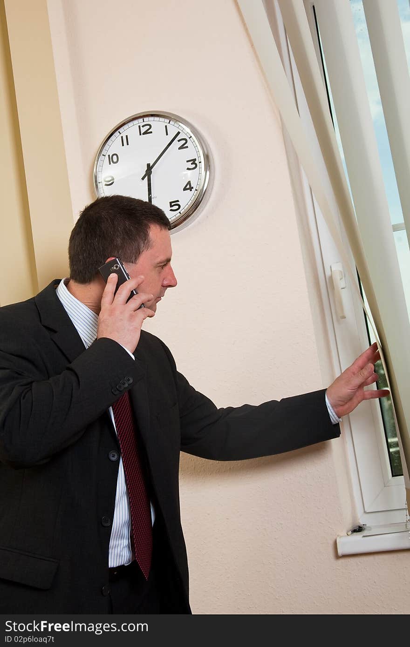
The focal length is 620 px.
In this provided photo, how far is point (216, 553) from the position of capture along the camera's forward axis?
1.88 meters

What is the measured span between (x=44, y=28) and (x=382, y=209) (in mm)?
1585

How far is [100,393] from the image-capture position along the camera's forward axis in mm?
1272

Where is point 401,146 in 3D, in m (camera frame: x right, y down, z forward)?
(0.43, -0.39, 1.37)

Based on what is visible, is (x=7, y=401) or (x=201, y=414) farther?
(x=201, y=414)

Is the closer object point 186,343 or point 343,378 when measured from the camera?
point 343,378

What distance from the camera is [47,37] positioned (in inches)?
91.2

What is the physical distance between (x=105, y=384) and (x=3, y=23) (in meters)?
1.81

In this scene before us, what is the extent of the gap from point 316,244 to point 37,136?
106 cm

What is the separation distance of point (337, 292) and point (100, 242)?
757 millimetres

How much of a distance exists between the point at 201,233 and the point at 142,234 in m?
0.44

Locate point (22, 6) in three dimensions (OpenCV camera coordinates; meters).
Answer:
(-0.68, -1.19, 2.33)

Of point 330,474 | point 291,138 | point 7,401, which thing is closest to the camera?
point 7,401

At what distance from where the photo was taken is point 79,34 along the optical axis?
2.30 metres

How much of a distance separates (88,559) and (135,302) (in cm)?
57

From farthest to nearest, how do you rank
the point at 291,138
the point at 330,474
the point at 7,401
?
the point at 330,474 → the point at 291,138 → the point at 7,401

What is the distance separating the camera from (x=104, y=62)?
226 centimetres

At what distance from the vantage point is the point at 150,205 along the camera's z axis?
168 cm

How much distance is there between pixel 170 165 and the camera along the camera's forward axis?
6.79 feet

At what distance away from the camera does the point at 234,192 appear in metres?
2.01

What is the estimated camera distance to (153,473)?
4.86ft

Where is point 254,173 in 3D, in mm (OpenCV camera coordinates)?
(158, -482, 1996)

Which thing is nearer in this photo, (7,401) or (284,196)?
(7,401)
